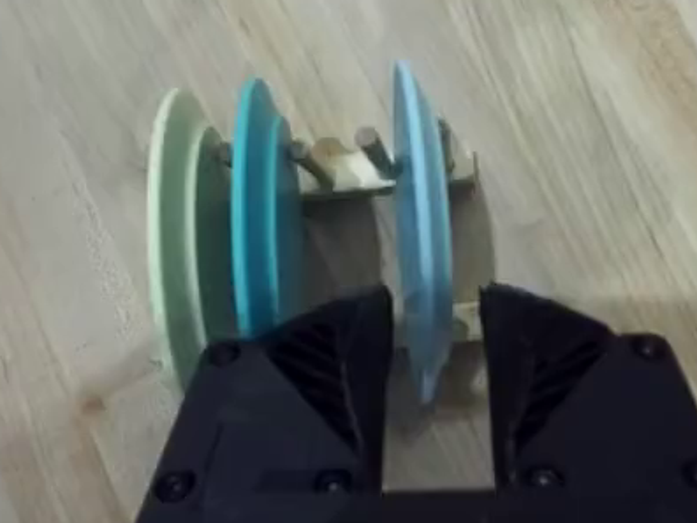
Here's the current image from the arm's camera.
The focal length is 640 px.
In camera coordinates, pixel (x=250, y=139) has a depth of 20.2 centimetres.
The depth at pixel (x=37, y=80) is 32.1 centimetres.
Seen from the camera, pixel (x=653, y=131) lies at a depth of 26.9 centimetres.
